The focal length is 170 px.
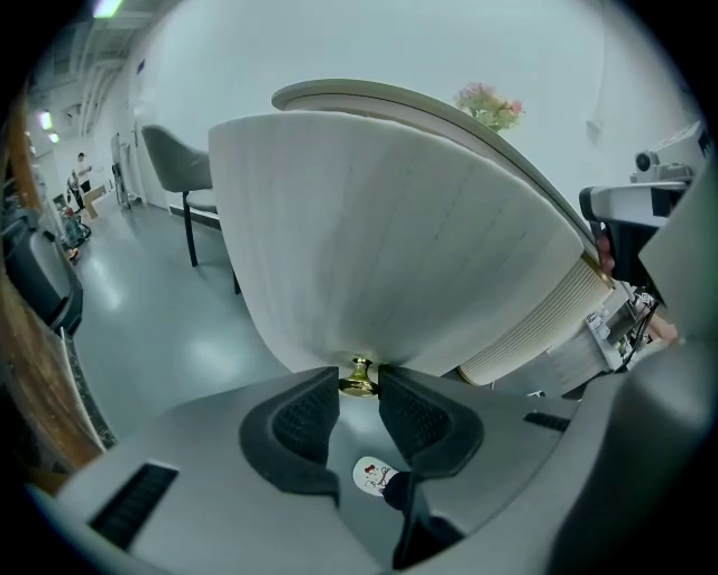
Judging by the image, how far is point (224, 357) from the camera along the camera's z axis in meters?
0.584

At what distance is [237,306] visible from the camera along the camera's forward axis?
2.506ft

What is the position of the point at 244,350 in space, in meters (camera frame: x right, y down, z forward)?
(-0.492, 0.294, 0.628)

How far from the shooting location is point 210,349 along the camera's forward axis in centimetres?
58.4

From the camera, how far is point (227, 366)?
56.4 cm

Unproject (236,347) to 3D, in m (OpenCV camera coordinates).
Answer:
(-0.533, 0.283, 0.627)

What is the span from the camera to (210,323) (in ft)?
2.167

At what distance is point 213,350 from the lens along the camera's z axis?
586 millimetres

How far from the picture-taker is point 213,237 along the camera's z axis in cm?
111.8

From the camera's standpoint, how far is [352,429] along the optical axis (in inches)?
20.16

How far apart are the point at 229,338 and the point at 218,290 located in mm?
334

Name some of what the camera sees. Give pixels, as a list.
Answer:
- knob [357, 377]
